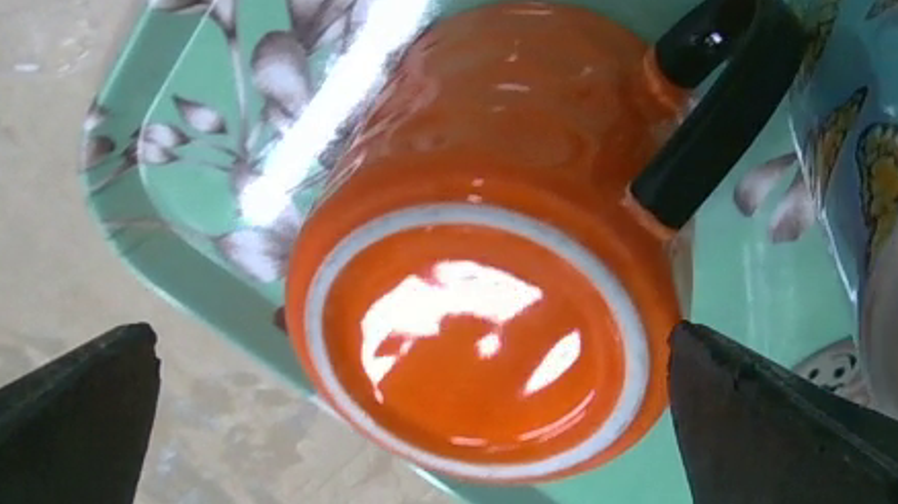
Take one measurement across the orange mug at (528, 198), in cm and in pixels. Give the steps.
Actual span ≈ 11.4 cm
Edges: (424, 468), (600, 16)
Apparent span = sqrt((600 - 424)^2 + (468 - 16)^2) = 485 px
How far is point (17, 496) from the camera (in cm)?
9.7
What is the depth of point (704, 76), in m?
0.192
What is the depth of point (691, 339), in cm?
13.8
